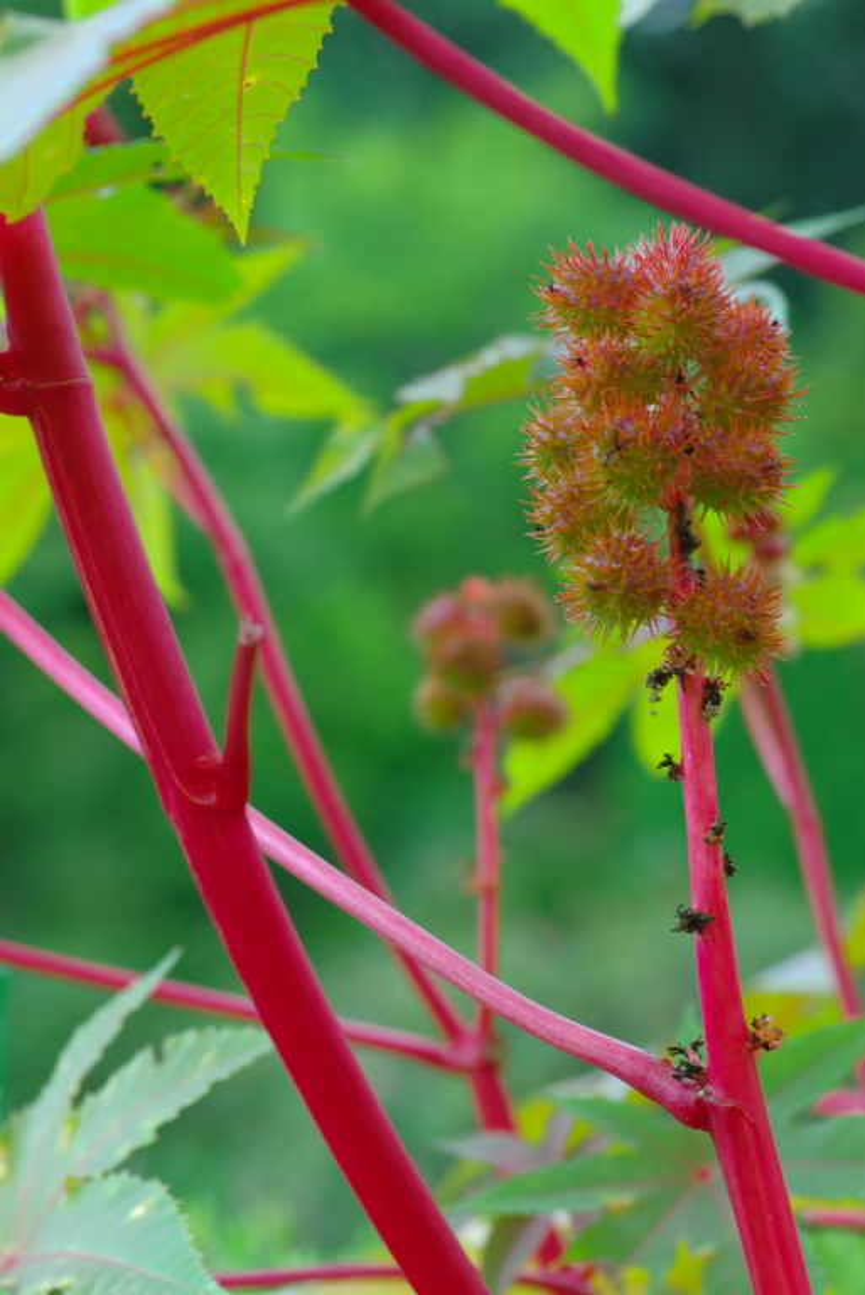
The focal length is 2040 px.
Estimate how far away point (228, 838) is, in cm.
35.7
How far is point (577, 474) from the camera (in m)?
0.352
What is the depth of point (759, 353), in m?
0.349
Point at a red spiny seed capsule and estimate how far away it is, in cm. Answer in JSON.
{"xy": [678, 295], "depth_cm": 34.5}
